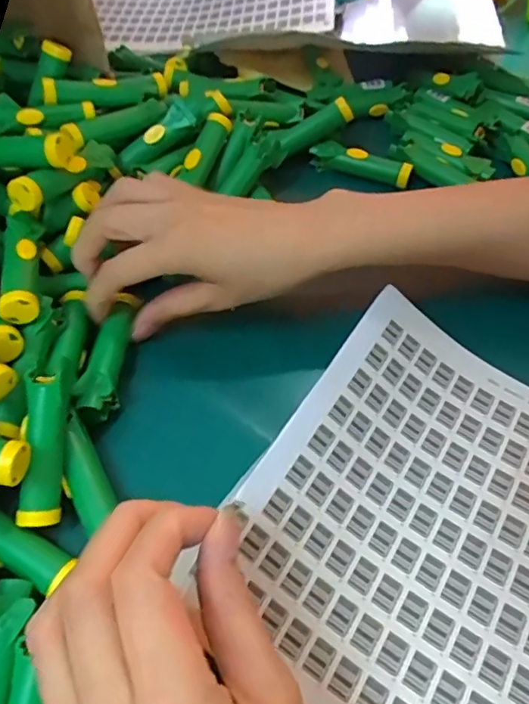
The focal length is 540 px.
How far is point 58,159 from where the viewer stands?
31.2 cm

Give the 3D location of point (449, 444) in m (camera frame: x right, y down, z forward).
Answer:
(0.100, 0.049, 0.290)

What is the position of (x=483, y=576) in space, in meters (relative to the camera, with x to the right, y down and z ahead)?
(0.103, 0.105, 0.258)

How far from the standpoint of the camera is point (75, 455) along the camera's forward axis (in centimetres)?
27.5

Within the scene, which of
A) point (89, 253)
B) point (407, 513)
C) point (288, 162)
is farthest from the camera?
point (288, 162)

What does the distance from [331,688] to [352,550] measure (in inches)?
2.19

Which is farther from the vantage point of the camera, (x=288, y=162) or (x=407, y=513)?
(x=288, y=162)

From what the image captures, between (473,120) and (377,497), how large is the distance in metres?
0.30

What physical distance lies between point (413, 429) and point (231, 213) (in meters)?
0.15

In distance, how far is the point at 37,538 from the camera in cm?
26.0

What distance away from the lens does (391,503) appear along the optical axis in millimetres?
274

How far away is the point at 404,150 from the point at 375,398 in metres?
0.21

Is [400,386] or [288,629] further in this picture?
[400,386]

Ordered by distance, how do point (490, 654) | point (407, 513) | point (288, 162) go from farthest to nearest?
point (288, 162) > point (407, 513) > point (490, 654)

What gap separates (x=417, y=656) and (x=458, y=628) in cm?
2.2

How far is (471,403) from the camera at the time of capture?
0.991ft

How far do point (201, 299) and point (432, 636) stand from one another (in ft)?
0.66

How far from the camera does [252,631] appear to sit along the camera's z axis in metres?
0.19

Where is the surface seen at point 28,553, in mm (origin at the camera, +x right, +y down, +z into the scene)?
(-108, 92, 254)

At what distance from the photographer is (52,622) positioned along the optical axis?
0.573ft

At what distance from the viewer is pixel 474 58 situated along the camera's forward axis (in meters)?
0.42

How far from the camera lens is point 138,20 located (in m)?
0.56

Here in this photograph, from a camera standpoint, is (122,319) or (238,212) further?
(122,319)
